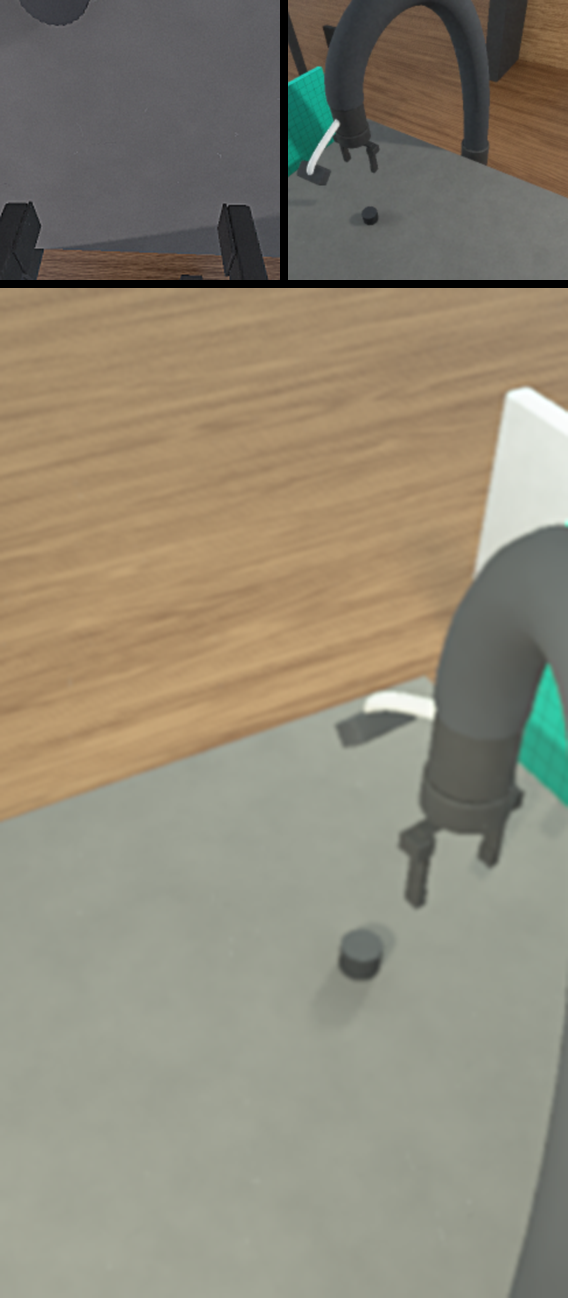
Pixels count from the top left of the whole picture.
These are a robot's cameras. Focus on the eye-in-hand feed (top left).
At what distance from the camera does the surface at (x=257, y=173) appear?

approximately 0.324 m

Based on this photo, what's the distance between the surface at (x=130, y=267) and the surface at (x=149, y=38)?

approximately 2.106 m

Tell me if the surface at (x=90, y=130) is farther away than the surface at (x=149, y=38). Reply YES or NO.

YES

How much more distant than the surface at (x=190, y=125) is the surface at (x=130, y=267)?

approximately 1.862 m

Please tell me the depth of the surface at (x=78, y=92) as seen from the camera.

approximately 0.258 m

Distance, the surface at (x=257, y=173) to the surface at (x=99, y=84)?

approximately 0.180 m

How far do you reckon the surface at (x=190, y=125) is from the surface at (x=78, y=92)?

approximately 0.097 m

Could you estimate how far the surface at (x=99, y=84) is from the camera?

approximately 0.253 m

